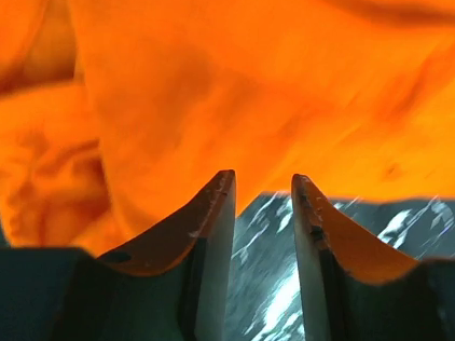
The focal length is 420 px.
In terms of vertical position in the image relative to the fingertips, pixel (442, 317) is further down.
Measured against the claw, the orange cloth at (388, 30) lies right.
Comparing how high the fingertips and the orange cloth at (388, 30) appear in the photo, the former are lower.
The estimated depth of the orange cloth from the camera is 0.18m.
